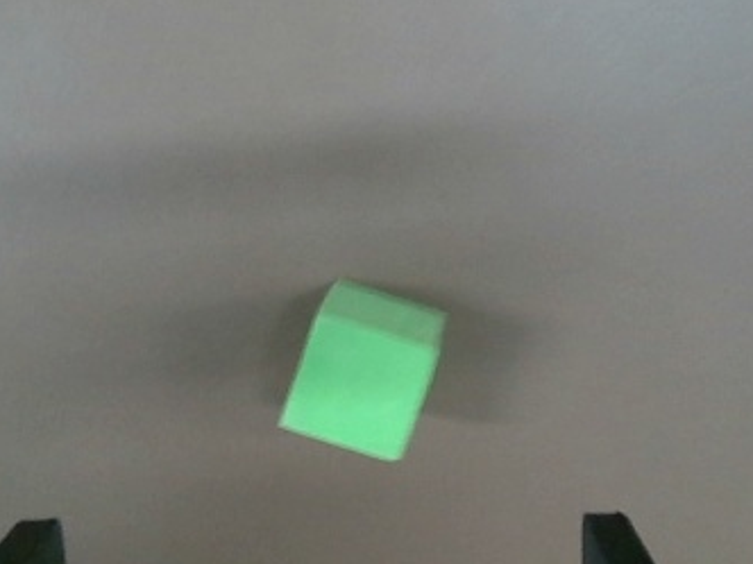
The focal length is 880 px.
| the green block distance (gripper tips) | 24.9 centimetres. |
